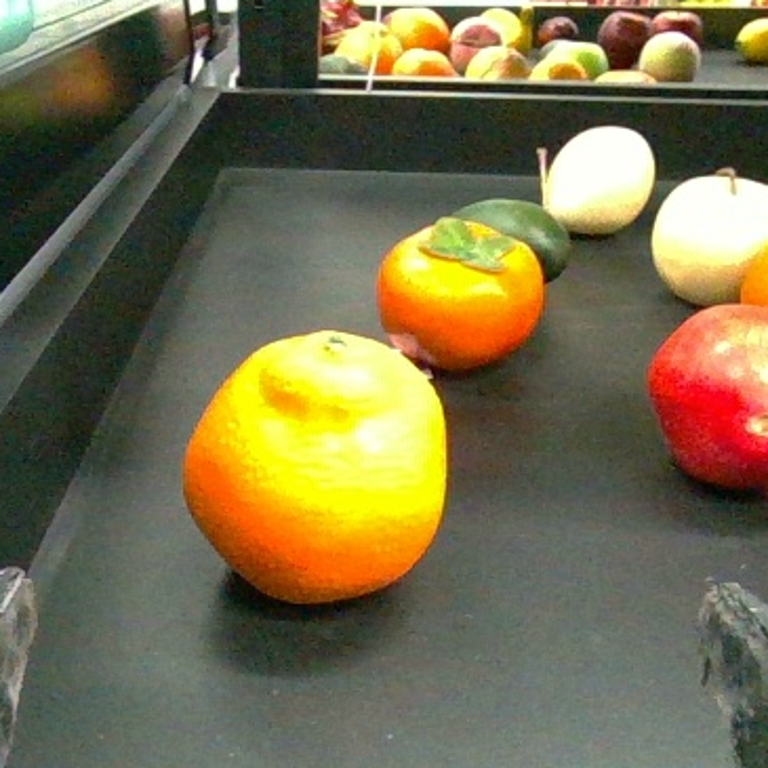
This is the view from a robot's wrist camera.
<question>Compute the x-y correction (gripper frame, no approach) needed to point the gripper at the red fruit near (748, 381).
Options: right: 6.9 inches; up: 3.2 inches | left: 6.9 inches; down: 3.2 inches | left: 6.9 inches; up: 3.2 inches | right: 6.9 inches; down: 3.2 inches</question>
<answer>right: 6.9 inches; down: 3.2 inches</answer>
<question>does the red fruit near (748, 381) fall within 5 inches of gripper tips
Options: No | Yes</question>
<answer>No</answer>
